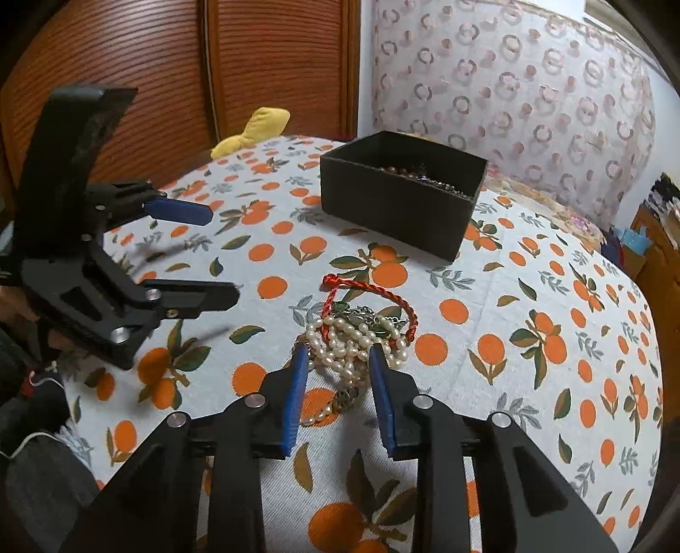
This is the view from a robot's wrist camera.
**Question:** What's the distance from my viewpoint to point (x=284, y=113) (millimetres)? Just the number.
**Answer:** 554

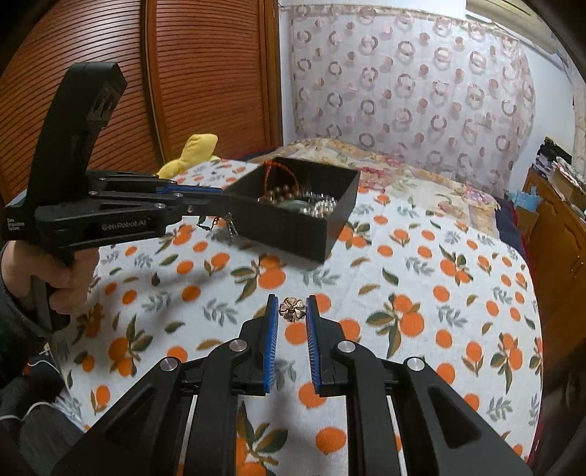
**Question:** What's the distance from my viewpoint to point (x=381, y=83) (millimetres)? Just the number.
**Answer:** 1447

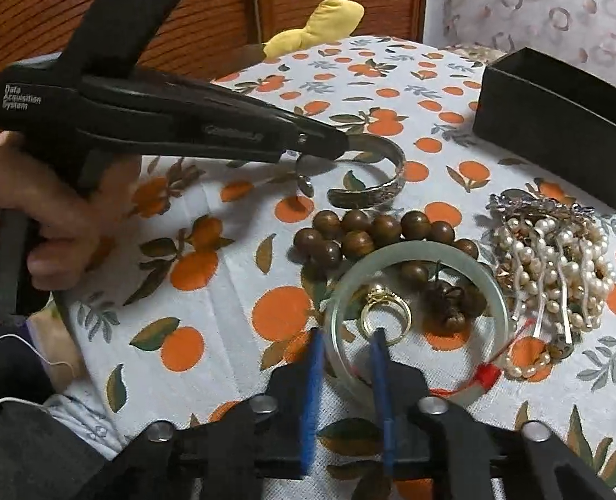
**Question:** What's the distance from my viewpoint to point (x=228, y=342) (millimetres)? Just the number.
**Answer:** 135

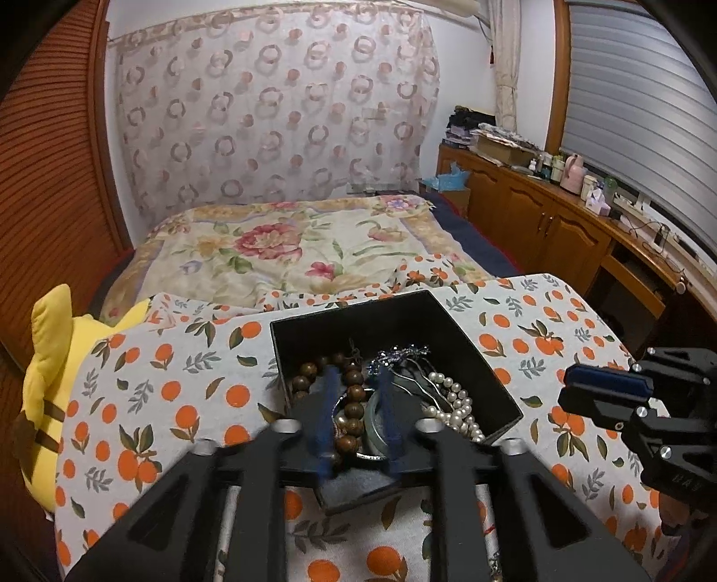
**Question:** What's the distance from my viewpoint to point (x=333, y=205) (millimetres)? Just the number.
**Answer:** 1224

